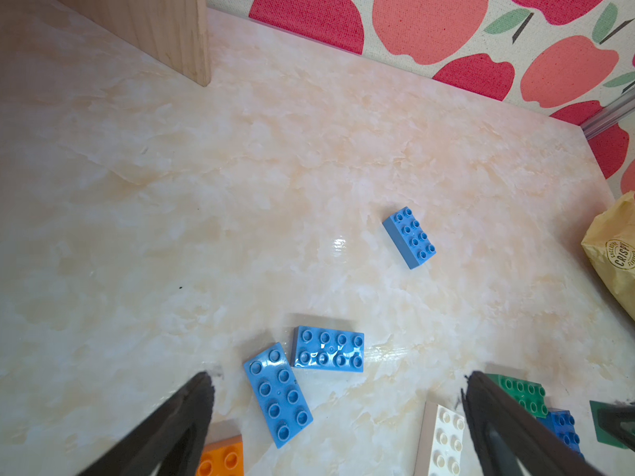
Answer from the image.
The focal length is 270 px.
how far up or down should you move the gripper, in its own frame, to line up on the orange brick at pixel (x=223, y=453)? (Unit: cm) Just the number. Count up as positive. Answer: -12.6
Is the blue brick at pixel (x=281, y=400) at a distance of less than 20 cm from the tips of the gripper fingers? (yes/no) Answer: yes
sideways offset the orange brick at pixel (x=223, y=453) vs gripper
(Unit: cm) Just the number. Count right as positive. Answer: -8.3
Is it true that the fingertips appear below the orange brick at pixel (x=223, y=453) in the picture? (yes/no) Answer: no
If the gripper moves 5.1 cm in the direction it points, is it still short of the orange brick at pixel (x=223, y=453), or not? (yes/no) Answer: no
